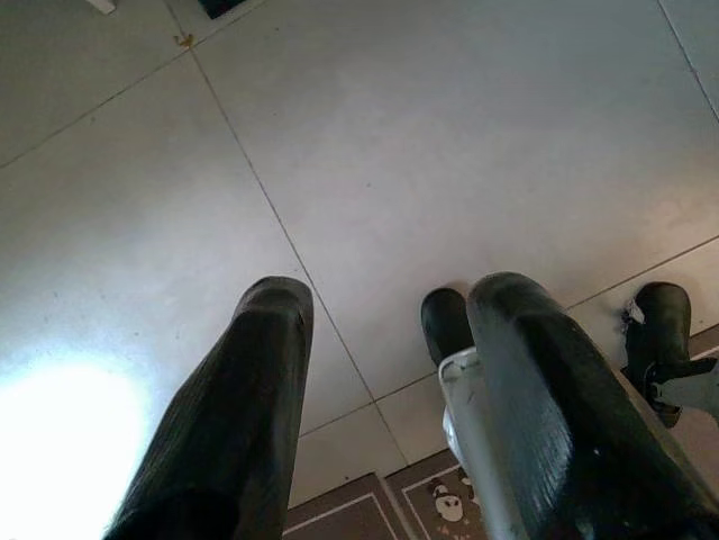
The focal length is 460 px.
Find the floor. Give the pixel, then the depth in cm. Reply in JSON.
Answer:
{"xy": [371, 147], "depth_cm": 64.2}

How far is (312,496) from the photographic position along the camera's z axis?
70.3 cm

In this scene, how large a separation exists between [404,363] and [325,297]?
0.151 m

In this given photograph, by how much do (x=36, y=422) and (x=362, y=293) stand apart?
1.922 feet

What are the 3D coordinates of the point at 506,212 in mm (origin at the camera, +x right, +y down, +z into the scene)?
(196, -80, 627)

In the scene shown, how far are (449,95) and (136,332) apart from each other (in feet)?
1.925

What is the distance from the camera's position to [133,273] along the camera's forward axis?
2.292ft

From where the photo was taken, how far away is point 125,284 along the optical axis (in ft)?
2.302

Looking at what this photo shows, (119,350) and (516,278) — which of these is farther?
(119,350)

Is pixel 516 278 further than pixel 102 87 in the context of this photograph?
No

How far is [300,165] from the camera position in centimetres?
65.4

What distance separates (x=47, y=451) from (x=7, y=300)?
0.256 metres

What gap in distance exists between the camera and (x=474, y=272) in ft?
2.094

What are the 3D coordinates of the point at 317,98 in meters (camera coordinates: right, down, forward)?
(-0.066, -0.244, 0.644)

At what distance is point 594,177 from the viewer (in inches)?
24.11

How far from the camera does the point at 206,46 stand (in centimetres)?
65.6

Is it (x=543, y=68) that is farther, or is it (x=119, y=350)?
(x=119, y=350)

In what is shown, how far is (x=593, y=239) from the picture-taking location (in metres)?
0.618
